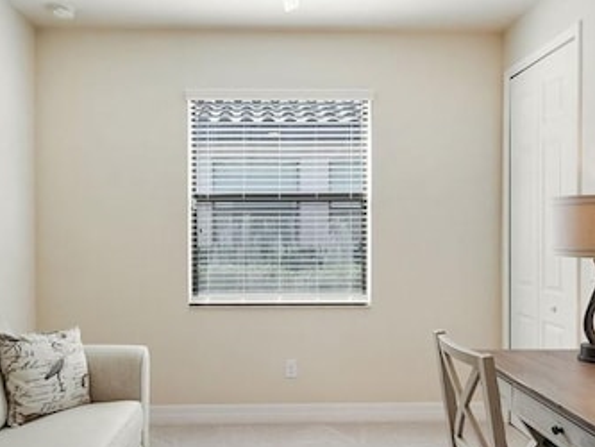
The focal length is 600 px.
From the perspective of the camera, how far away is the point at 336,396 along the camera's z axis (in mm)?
3926

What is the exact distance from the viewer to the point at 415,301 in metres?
3.98

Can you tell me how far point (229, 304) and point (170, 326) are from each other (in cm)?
41

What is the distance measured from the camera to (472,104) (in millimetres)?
4047

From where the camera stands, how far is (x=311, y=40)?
13.1 feet

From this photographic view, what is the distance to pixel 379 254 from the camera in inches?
156

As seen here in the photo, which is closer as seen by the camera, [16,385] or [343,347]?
[16,385]

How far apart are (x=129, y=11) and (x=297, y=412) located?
271cm

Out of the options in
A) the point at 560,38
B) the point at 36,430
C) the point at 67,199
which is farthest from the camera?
the point at 67,199

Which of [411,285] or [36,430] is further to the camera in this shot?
[411,285]

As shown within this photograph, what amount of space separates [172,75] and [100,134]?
23.9 inches

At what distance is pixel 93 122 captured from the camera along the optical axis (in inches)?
154

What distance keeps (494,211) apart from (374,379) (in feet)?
4.52

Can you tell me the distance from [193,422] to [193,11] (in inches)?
102

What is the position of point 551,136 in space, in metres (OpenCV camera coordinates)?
(1.42, -0.48, 3.42)

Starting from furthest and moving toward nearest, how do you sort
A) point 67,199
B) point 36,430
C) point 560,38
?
point 67,199
point 560,38
point 36,430

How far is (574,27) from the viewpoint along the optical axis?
10.3 feet

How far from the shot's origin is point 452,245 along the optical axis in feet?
13.2

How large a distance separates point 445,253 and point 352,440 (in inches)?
53.9

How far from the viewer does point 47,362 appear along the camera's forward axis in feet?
8.72

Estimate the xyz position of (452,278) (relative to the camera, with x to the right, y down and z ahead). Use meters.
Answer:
(1.04, 0.37, 4.00)

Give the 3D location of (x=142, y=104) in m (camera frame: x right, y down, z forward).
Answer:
(-1.02, -0.77, 3.93)

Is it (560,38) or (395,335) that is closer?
(560,38)
